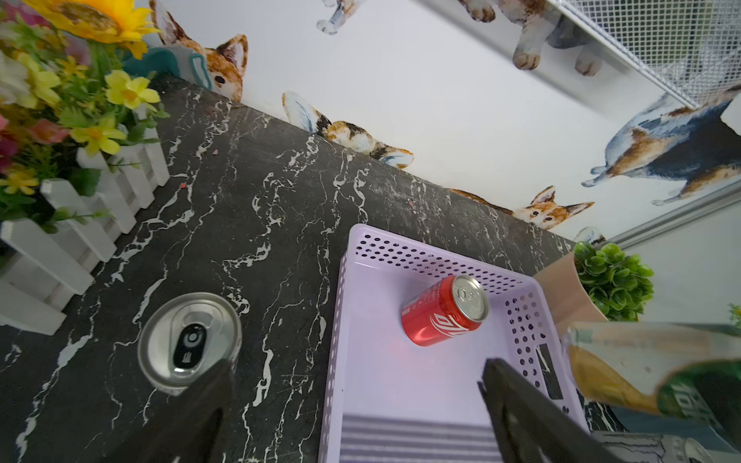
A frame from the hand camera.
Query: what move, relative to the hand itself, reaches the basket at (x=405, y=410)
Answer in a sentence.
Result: The basket at (x=405, y=410) is 5.4 centimeters to the right, 25.6 centimeters down and 13.2 centimeters forward.
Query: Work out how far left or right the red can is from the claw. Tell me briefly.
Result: 10.2 centimeters to the right, approximately.
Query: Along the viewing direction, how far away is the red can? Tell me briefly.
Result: Maybe 30.7 centimeters.
